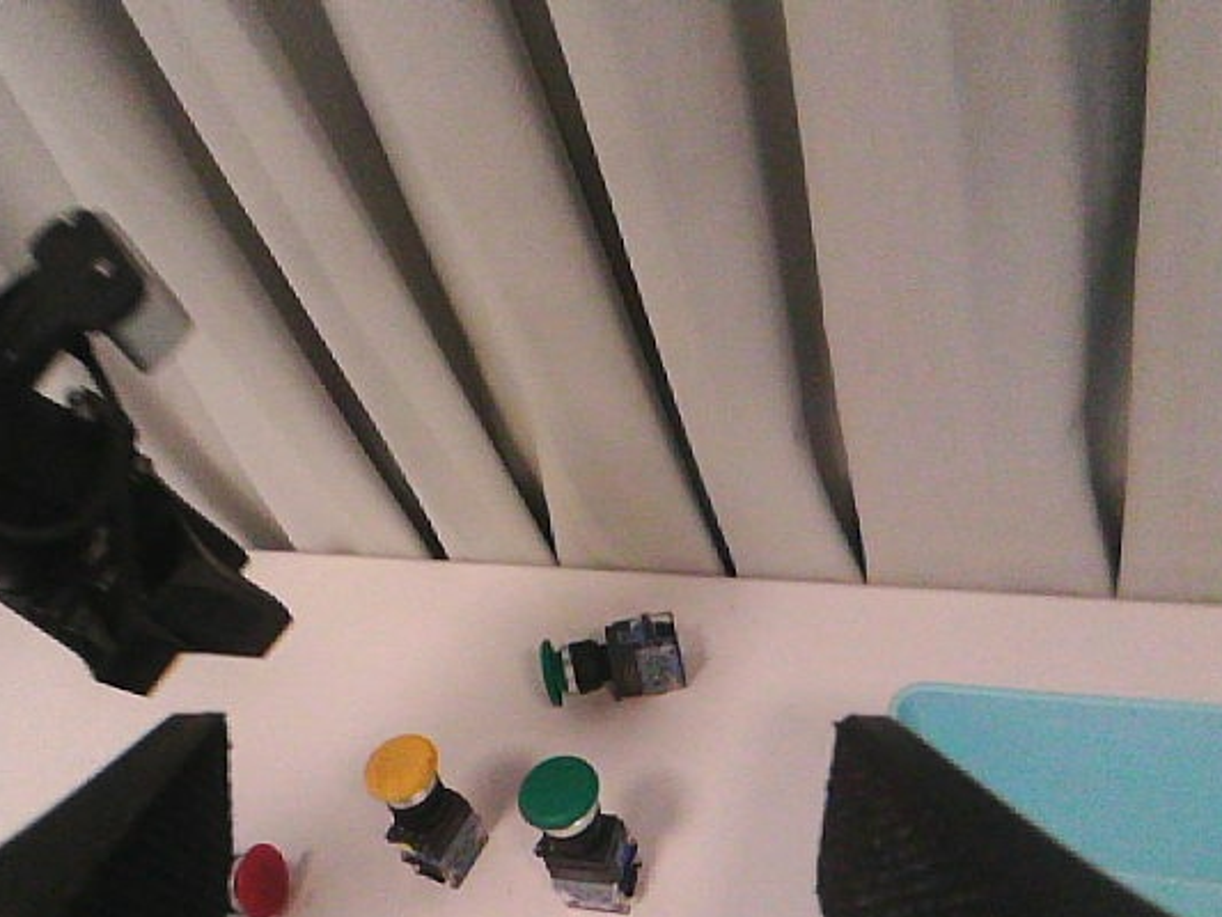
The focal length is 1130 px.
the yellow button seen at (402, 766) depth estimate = 545 mm.
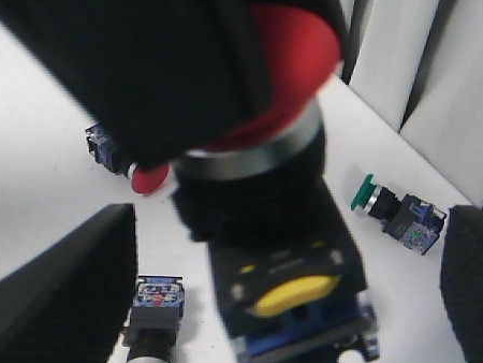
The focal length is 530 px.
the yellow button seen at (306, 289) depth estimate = 124 mm.
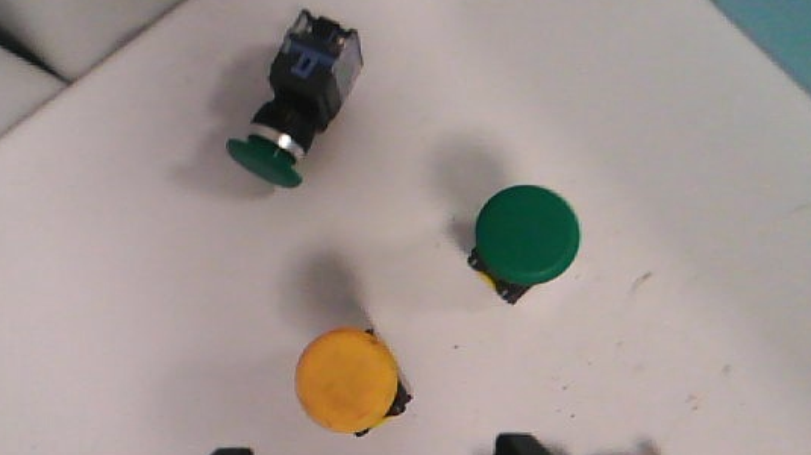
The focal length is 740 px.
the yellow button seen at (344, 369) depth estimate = 272 mm.
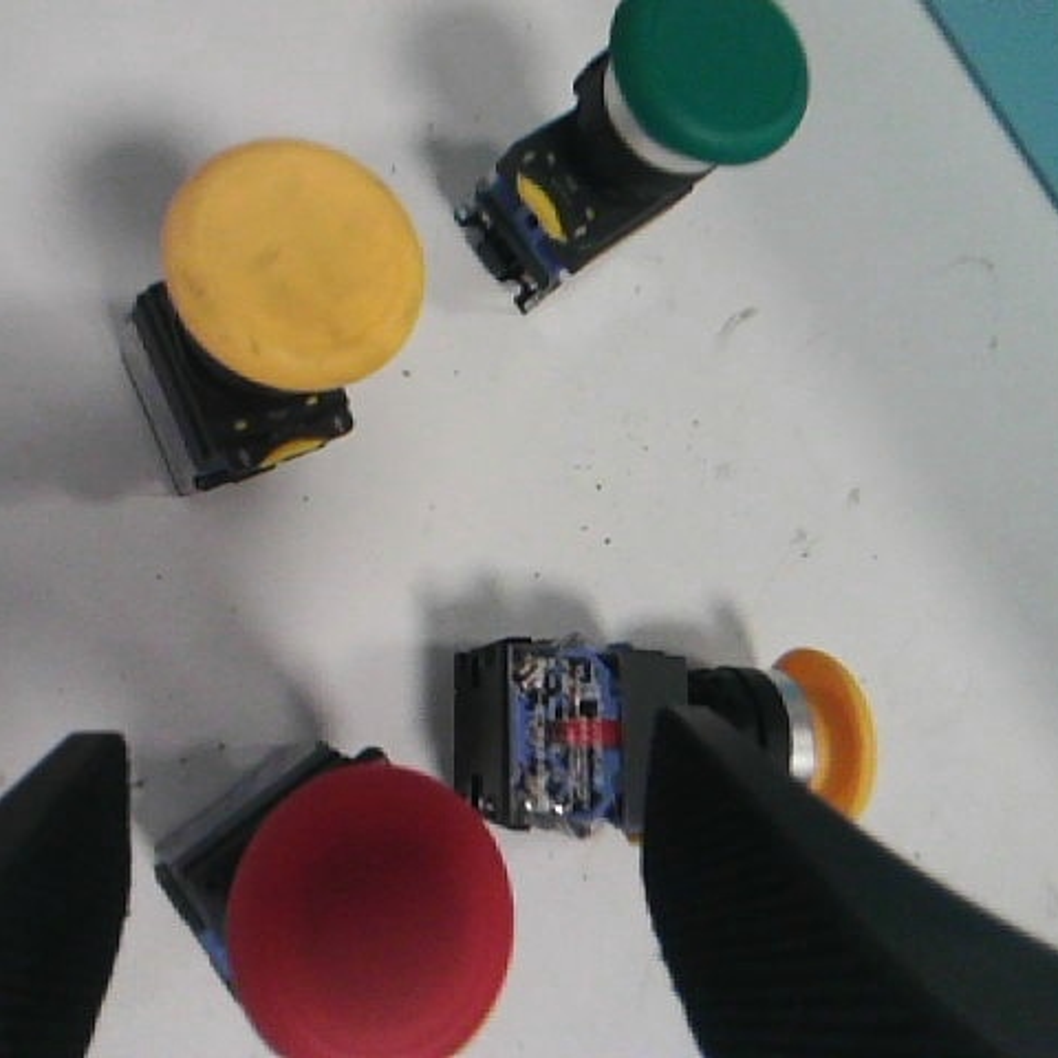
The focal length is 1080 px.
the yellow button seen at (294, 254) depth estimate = 153 mm.
